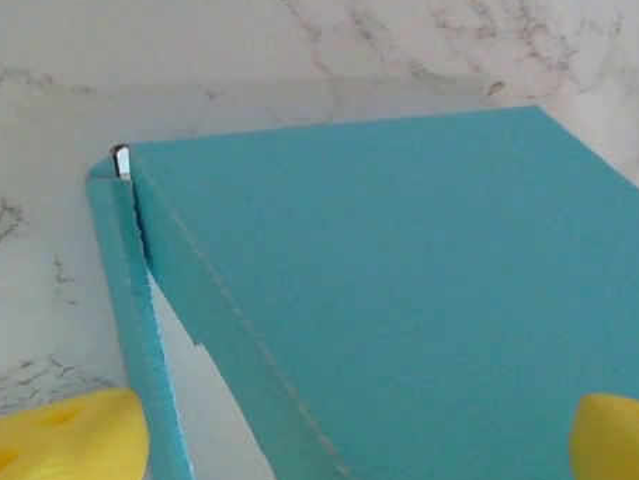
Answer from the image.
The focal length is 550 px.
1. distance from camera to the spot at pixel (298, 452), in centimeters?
11.1 cm
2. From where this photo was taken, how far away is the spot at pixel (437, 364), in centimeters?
12.3 cm
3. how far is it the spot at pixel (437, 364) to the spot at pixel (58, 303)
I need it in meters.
0.104 m
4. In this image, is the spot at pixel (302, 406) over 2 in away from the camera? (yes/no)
yes
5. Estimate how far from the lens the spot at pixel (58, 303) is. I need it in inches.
6.1 in
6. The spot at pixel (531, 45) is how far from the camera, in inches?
11.5 in
